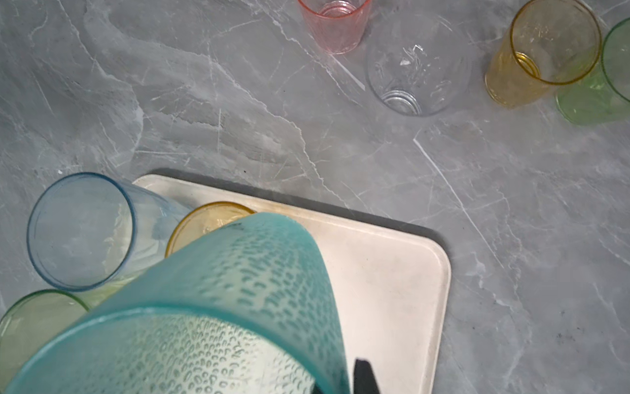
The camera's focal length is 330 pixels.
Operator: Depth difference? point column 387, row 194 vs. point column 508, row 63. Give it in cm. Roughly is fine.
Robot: 8
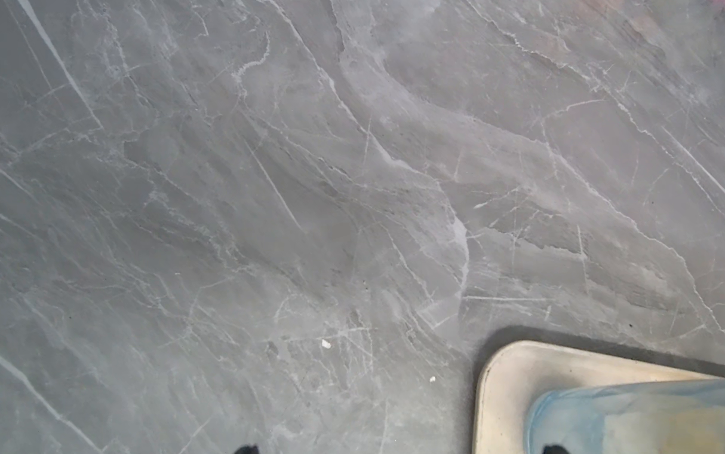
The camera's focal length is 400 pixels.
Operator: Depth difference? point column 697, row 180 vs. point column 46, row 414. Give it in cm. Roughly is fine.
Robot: 11
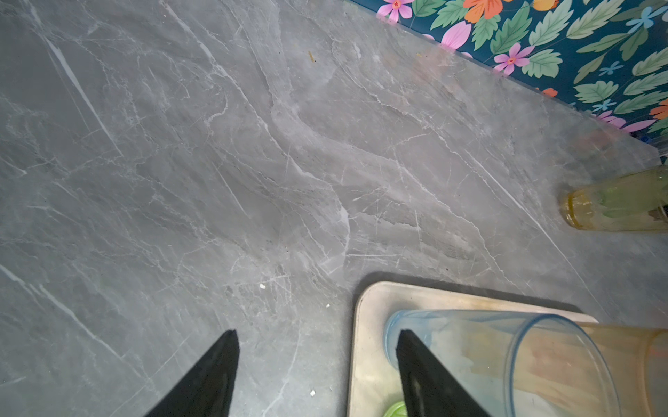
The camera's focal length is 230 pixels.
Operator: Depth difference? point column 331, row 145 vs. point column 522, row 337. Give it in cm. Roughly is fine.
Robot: 17
